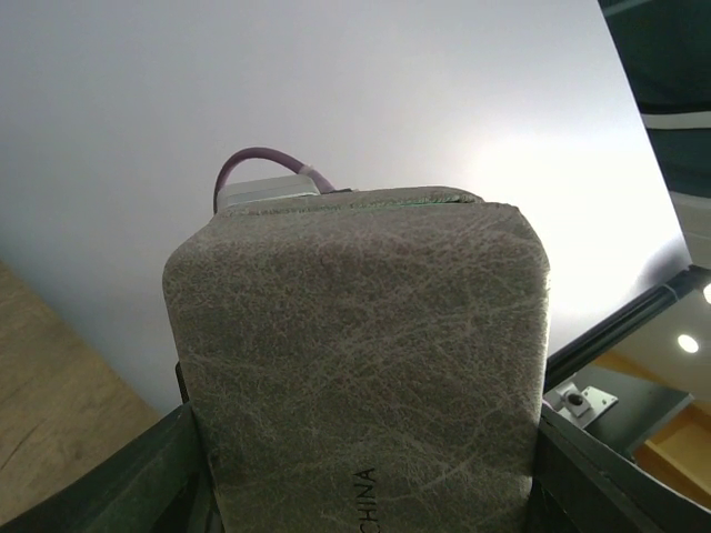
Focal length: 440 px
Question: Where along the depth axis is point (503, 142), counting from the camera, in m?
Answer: Looks like 0.735 m.

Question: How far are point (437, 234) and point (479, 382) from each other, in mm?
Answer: Looks like 26 mm.

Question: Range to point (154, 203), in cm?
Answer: Estimated at 63.6 cm.

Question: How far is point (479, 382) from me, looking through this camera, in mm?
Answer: It's 73 mm away.

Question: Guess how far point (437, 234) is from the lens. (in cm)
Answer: Somewhere near 6.9 cm.

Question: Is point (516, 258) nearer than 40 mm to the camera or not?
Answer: No

